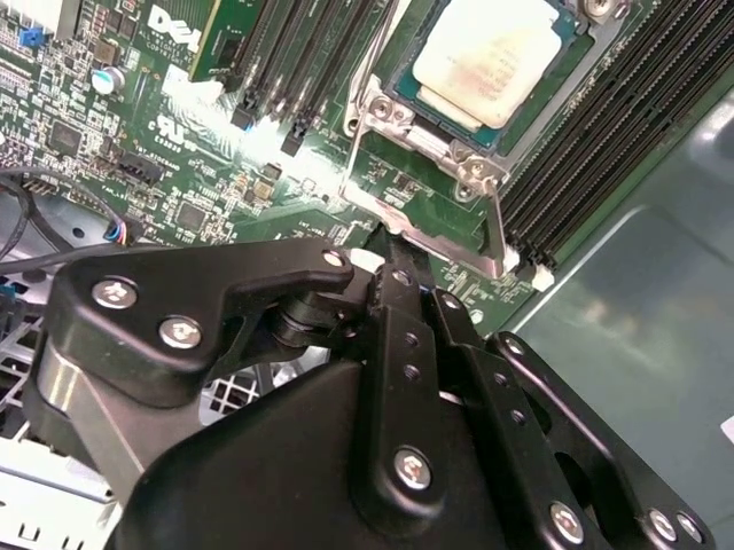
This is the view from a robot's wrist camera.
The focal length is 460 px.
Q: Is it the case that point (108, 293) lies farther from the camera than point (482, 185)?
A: nope
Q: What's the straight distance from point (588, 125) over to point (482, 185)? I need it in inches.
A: 1.9
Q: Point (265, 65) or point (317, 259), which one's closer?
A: point (317, 259)
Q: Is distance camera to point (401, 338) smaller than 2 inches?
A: nope
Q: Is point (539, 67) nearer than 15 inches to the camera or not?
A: yep
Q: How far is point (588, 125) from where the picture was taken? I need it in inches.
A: 7.2
